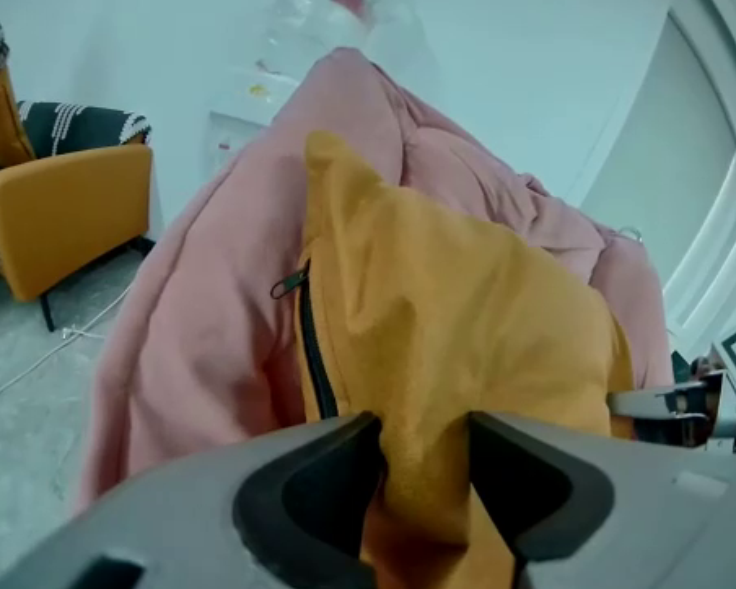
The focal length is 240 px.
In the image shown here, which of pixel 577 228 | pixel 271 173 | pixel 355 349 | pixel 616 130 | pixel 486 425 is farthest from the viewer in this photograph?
pixel 616 130

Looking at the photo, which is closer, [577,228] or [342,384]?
[342,384]

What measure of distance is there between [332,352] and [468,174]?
0.827 feet

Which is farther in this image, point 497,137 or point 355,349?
point 497,137

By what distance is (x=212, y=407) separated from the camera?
108 mm

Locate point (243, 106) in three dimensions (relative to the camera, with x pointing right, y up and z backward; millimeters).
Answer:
(-296, 411, -461)

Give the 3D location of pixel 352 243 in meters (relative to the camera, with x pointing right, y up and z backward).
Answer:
(-0.008, 0.024, -0.117)

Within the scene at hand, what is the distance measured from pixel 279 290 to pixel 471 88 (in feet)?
3.214

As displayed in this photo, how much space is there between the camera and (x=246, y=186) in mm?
139

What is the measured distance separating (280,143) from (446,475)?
0.214m

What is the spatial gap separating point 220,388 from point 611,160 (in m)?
1.599

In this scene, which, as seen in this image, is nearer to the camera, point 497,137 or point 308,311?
point 308,311

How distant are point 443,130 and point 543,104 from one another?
33.17 inches

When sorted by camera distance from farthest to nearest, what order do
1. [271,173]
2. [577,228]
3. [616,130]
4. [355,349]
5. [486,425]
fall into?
1. [616,130]
2. [577,228]
3. [271,173]
4. [355,349]
5. [486,425]

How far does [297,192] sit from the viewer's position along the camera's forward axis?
0.144 meters

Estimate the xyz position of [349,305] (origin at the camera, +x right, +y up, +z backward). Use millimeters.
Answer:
(-8, -5, -112)

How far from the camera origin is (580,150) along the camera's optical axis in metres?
0.693

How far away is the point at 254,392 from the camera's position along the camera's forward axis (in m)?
0.123

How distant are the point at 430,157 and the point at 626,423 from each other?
0.363 meters

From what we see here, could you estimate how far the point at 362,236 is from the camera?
0.381 feet

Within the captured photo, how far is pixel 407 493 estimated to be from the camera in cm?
9.1

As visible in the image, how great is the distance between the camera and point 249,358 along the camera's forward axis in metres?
0.123

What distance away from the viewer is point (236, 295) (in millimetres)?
126
